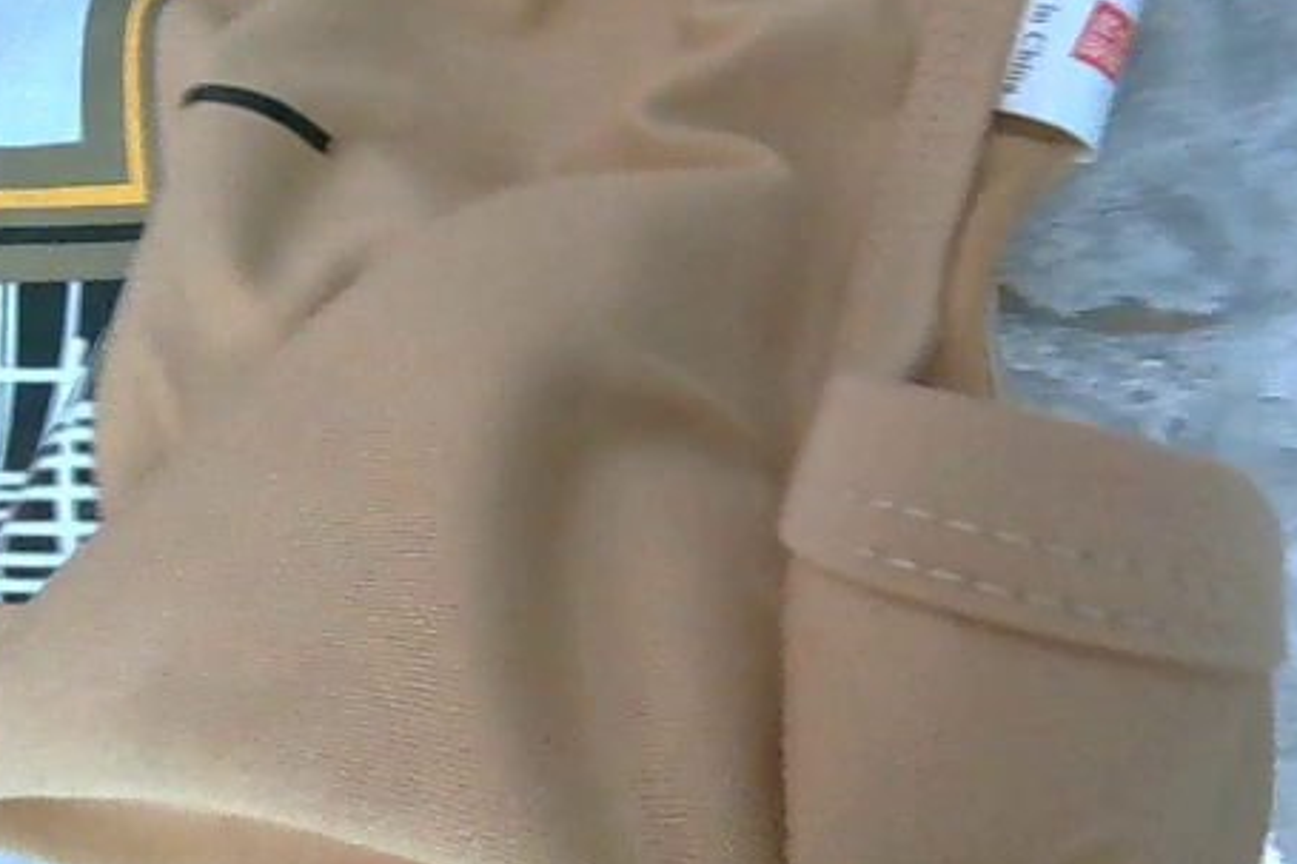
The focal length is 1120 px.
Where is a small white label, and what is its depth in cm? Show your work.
Pixel: (1078, 24)
Opposite edges: (1023, 13), (1131, 50)
Size in the image = sqrt((1131 - 1023)^2 + (50 - 13)^2) = 114 px
Physical size ≈ 1.5 cm
Depth = focal length * physical size / size in the image = 1120 * 1.5 / 114 = 14.7 cm
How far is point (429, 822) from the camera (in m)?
0.088
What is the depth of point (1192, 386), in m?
0.159
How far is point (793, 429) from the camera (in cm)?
13.7
